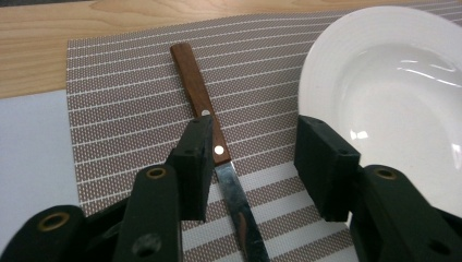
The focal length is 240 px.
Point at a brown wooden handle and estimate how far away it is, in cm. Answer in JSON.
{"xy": [196, 93], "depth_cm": 17.3}
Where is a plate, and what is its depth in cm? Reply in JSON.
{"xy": [392, 93], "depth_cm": 20.5}
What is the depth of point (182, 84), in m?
0.18
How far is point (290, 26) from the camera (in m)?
0.23
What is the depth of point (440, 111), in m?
0.20
